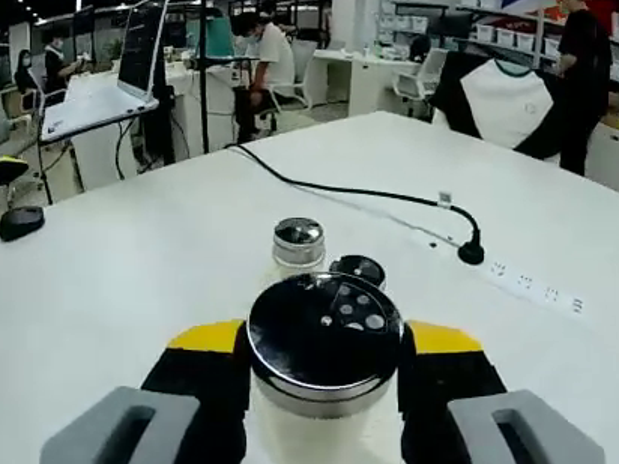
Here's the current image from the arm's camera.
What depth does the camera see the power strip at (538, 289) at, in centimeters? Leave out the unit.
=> 31.8
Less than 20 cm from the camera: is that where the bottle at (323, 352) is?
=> yes
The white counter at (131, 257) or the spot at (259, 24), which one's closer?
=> white counter at (131, 257)
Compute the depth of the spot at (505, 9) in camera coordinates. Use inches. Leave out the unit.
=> 128.4
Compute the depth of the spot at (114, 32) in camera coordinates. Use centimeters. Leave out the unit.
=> 435.8
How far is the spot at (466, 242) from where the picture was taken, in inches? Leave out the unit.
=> 15.0
